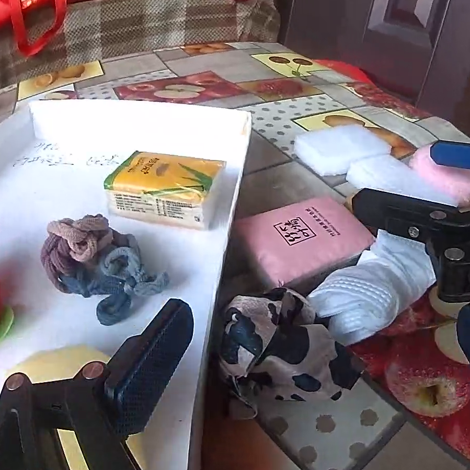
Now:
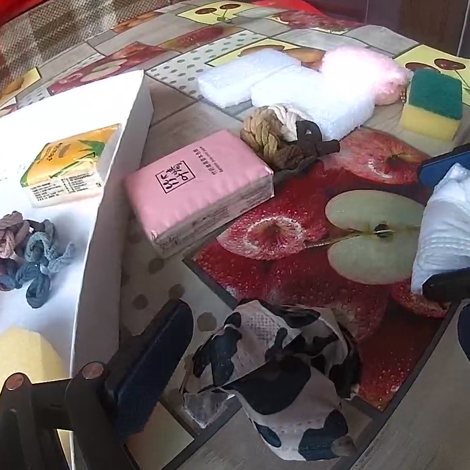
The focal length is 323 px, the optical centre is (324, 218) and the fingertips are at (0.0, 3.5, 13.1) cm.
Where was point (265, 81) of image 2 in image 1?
[364, 161]
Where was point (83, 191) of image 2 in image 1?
[176, 219]
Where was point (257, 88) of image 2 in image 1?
[356, 166]
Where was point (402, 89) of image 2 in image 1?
out of view
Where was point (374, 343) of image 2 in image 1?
[467, 410]
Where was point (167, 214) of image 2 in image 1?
[294, 265]
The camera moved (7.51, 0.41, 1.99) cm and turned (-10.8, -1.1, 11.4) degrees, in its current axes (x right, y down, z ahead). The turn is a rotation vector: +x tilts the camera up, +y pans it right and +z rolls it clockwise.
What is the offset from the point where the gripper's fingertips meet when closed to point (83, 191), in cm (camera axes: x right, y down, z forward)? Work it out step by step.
Match in image 1: (176, 219)
Lens distortion: too large to triangulate
Estimated depth ≈ 16.9 cm
Right of the camera ≈ -15.9 cm
Down from the camera ≈ -1.8 cm
Offset = (right, down, depth) − fingertips = (-15.9, -1.8, 16.9) − (0.0, 3.5, 13.1) = (-15.9, -5.3, 3.8) cm
Between the fingers? no
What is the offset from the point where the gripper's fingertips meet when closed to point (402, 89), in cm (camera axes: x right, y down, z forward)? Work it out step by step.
Match in image 1: out of view, so can't triangulate
Estimated depth ≈ 23.6 cm
Right of the camera ≈ 6.1 cm
Down from the camera ≈ -10.2 cm
Offset = (right, down, depth) − fingertips = (6.1, -10.2, 23.6) − (0.0, 3.5, 13.1) = (6.1, -13.7, 10.5) cm
Between the fingers? no
